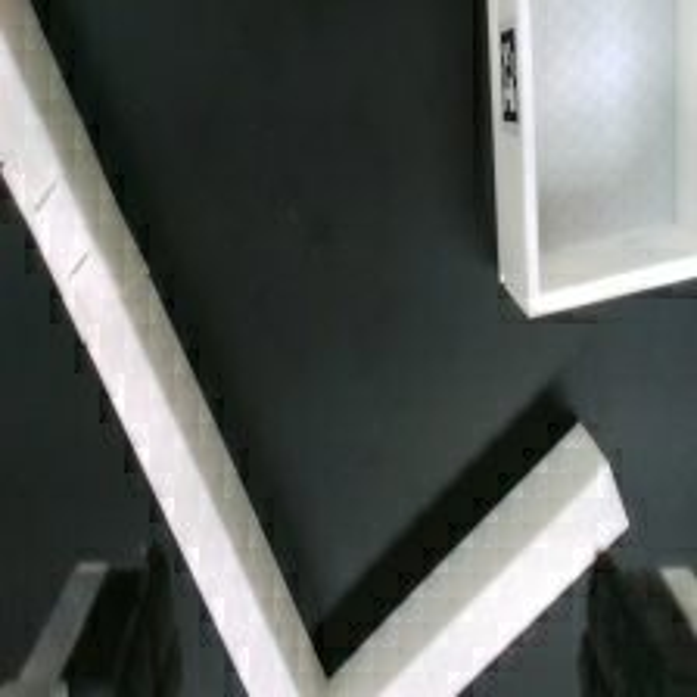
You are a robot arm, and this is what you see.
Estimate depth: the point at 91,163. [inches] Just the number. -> 8.7
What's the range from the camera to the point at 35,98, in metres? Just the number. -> 0.199
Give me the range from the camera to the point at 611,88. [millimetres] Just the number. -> 220
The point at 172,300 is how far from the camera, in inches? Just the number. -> 9.4
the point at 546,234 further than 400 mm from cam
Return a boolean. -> false
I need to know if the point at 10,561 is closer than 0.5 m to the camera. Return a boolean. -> true
